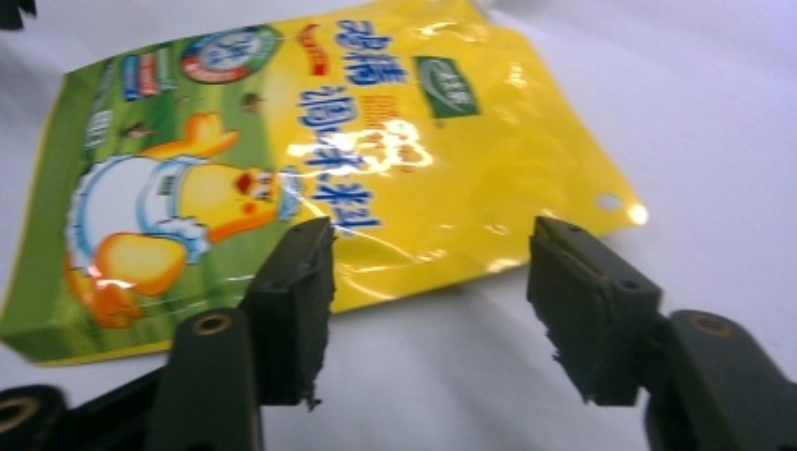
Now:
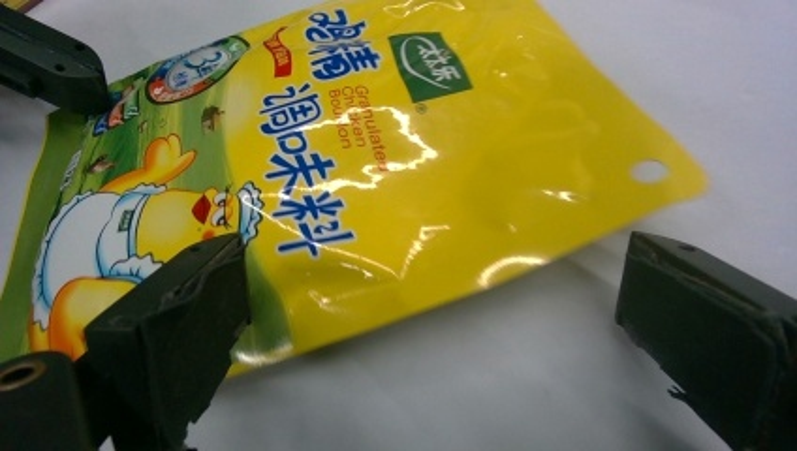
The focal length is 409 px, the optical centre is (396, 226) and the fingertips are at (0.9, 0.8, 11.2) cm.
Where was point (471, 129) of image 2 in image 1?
[478, 147]
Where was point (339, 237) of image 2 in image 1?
[367, 223]
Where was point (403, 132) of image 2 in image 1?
[423, 142]
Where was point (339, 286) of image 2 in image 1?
[365, 263]
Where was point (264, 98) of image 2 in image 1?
[301, 93]
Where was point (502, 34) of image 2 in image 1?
[506, 72]
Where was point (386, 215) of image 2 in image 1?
[407, 209]
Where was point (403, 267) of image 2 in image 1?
[418, 253]
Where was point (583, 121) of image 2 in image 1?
[564, 155]
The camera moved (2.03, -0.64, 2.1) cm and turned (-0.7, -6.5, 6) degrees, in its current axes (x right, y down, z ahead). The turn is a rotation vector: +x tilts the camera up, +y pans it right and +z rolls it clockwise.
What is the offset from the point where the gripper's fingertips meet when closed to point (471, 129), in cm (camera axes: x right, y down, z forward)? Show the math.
Same point in image 1: (478, 147)
Lens distortion: small
Corrected for the turn = (478, 147) rotated by (0.7, 6.5, -6) degrees = (518, 129)
Shift in x = 518 − 471 = 47 px
Pixels from centre = 518 − 396 = 122 px
Depth = (focal length × move right − pixels from centre × move ahead) ÷ shift = (409 × 2.03 − 122 × 2.1) ÷ 47 = (830.27 − 256.2) ÷ 47 = 574.07 ÷ 47 = 12.2 cm
Right of the camera = (x − centre x) × depth ÷ focal length = (471 − 396) × 12.2 ÷ 409 = 2.2 cm
Down from the camera = (y − centre y) × depth ÷ focal length = (129 − 226) × 12.2 ÷ 409 = -2.9 cm
From the fingertips = (right, down, depth) − fingertips = (2.2, -2.9, 12.2) − (0.9, 0.8, 11.2) = (1.3, -3.7, 1.0) cm
Would the fingertips close on that exact spot? no
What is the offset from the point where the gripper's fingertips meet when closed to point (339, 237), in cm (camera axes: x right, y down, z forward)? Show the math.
Same point in image 1: (367, 223)
Lens distortion: small
Corrected for the turn = (367, 223) rotated by (0.7, 6.5, -6) degrees = (413, 219)
Shift in x = 413 − 339 = 74 px
Pixels from centre = 413 − 396 = 17 px
Depth = (focal length × move right − pixels from centre × move ahead) ÷ shift = (409 × 2.03 − 17 × 2.1) ÷ 74 = (830.27 − 35.7) ÷ 74 = 794.57 ÷ 74 = 10.7 cm
Right of the camera = (x − centre x) × depth ÷ focal length = (339 − 396) × 10.7 ÷ 409 = -1.5 cm
Down from the camera = (y − centre y) × depth ÷ focal length = (237 − 226) × 10.7 ÷ 409 = 0.3 cm
From the fingertips = (right, down, depth) − fingertips = (-1.5, 0.3, 10.7) − (0.9, 0.8, 11.2) = (-2.4, -0.5, -0.5) cm
Would the fingertips close on that exact spot? maybe
